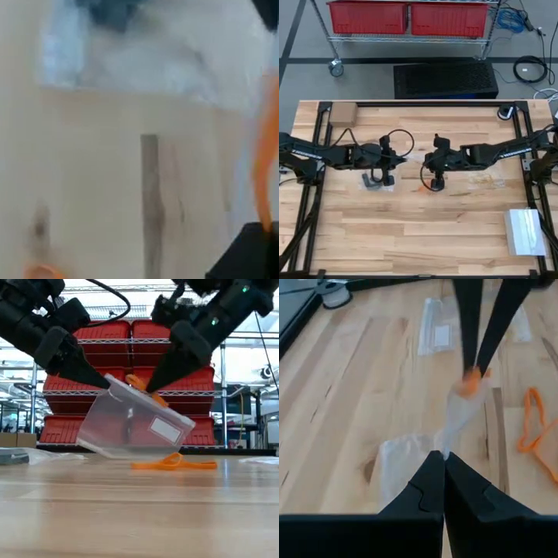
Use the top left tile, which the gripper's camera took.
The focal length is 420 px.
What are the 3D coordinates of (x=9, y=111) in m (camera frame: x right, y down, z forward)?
(-0.069, -0.015, 0.250)

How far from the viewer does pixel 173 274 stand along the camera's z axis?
0.207 meters

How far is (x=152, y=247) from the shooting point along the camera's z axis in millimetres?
214

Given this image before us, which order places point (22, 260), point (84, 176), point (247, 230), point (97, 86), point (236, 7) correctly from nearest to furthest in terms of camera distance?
point (247, 230), point (22, 260), point (84, 176), point (97, 86), point (236, 7)

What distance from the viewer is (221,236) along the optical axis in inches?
8.50

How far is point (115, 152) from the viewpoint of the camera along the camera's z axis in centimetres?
23.9

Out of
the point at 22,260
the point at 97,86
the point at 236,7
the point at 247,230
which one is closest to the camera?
the point at 247,230

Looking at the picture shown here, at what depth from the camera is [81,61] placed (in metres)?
0.267

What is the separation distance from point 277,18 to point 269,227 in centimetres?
6.3

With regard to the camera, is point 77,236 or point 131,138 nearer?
point 77,236

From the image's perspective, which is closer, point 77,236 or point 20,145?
point 77,236

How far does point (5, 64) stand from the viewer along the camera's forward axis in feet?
0.868

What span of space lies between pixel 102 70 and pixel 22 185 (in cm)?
8.2

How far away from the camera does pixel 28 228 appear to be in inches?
8.60

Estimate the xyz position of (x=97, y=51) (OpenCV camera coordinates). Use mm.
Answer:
(-23, -53, 271)

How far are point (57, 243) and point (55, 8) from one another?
0.152m

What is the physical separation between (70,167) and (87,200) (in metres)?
0.021

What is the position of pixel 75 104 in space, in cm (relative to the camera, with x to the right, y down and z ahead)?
(-3.4, -1.9, 25.3)

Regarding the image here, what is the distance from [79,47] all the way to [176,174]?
101 mm

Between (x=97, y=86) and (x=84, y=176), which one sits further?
(x=97, y=86)

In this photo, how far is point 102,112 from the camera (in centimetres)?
25.1

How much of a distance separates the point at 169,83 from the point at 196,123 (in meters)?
0.032

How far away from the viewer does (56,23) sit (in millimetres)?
280
